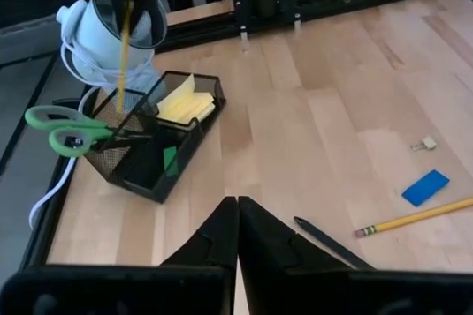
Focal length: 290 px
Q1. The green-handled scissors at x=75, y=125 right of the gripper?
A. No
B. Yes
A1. A

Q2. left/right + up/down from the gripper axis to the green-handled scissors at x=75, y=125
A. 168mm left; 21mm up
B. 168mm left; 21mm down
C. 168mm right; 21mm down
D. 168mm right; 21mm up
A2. B

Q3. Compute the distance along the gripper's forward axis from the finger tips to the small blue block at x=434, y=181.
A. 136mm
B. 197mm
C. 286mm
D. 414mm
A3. B

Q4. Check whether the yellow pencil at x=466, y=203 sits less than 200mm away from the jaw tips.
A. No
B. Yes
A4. A

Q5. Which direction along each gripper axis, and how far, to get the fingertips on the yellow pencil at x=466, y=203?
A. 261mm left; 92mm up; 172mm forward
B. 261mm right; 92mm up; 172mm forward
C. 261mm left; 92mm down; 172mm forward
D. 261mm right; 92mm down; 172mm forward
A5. D

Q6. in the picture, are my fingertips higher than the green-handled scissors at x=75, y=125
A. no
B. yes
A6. A

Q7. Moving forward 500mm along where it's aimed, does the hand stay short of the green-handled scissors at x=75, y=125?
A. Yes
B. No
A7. B

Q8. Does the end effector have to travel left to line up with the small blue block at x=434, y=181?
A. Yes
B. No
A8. B

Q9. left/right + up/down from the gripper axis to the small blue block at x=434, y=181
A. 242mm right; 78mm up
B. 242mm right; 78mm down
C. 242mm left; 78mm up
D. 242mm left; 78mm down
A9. B

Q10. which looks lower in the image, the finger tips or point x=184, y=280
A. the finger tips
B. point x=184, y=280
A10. B

